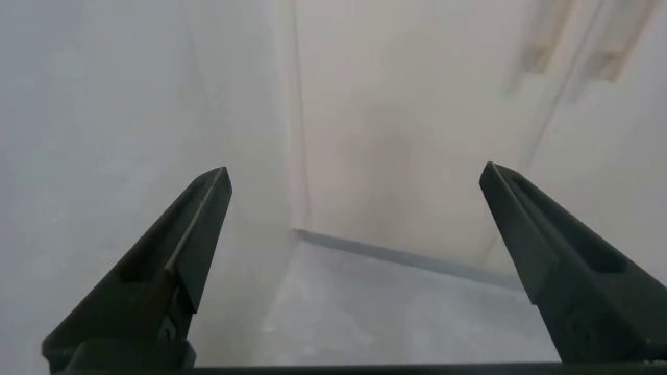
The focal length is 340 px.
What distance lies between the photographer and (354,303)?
743mm

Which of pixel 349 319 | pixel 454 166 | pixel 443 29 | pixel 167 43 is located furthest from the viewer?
pixel 349 319

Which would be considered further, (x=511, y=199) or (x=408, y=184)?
(x=408, y=184)

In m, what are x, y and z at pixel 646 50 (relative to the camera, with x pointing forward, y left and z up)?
(0.387, -0.358, 0.159)

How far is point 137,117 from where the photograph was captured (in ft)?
1.07

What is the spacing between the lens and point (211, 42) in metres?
0.40

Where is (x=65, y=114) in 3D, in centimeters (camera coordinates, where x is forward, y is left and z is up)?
(26.3, 20.6, 5.9)

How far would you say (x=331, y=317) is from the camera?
0.73m

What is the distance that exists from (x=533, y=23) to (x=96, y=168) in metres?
0.49

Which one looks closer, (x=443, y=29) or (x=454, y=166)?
(x=443, y=29)

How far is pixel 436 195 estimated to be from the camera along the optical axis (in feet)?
1.95

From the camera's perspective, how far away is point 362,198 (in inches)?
25.48

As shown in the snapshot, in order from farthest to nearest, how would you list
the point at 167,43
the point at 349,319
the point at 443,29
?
the point at 349,319 > the point at 443,29 > the point at 167,43

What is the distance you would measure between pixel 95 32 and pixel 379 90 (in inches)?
13.74

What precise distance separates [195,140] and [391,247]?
17.71 inches

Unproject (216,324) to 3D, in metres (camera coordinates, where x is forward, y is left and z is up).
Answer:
(0.530, 0.180, -0.208)

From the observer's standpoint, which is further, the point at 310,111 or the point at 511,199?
the point at 310,111

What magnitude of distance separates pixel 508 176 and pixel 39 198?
0.32m

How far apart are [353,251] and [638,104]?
57.6 centimetres

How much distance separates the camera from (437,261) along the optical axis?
0.77 m

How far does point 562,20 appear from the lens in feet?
1.28

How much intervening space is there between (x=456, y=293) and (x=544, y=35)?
534mm

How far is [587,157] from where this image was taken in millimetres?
481
